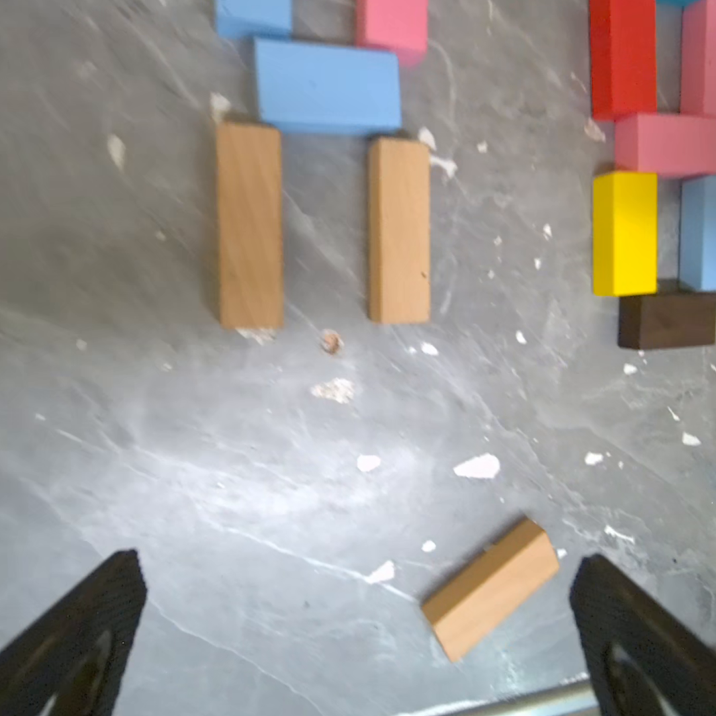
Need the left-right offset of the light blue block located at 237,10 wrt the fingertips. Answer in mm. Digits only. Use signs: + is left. 43
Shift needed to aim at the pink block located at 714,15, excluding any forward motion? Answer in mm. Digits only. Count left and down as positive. -201, -122
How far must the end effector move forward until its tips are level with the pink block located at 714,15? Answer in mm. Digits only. 228
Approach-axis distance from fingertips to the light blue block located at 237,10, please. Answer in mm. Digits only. 143
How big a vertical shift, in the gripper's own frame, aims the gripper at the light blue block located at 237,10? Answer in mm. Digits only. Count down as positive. -113
